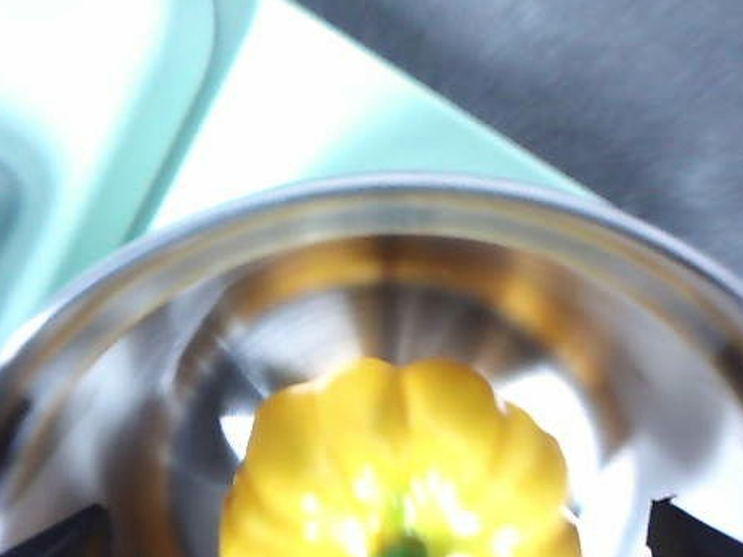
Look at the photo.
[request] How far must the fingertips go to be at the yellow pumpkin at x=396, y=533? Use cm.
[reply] 1.8
